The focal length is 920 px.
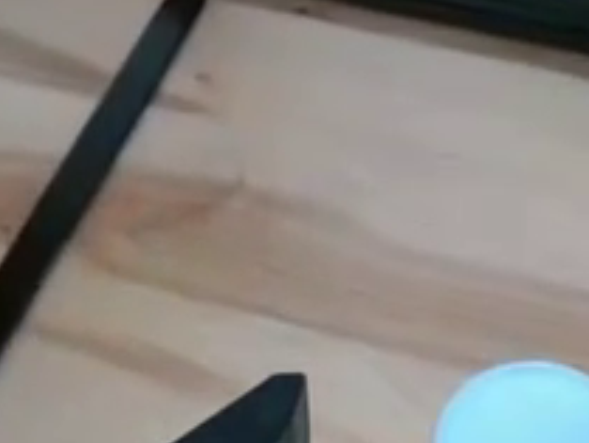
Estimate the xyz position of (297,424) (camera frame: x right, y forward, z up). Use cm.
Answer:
(0.1, 9.6, -2.1)

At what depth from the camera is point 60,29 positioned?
0.25 m

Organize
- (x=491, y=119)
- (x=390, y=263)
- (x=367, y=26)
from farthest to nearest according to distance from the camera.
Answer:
(x=367, y=26), (x=491, y=119), (x=390, y=263)

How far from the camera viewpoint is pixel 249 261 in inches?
8.04

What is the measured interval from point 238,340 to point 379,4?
103 mm

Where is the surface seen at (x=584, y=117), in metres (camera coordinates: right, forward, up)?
(0.072, 0.219, 0.026)

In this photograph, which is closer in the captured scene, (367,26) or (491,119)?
(491,119)

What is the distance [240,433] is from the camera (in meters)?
0.09

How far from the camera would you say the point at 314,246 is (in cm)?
20.5

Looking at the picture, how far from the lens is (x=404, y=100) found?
227 mm

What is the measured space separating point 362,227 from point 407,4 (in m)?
0.07

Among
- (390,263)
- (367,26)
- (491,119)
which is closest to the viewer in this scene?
(390,263)

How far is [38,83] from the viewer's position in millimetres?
242

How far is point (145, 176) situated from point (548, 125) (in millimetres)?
98

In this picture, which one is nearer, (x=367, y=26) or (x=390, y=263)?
(x=390, y=263)

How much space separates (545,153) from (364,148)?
4.3 centimetres

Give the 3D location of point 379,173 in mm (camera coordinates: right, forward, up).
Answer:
(21, 215, 11)

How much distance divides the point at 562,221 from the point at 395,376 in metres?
0.05

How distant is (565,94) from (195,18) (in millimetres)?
100

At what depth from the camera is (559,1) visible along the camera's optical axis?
0.22m

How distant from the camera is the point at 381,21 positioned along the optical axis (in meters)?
0.24

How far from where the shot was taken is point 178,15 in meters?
0.25
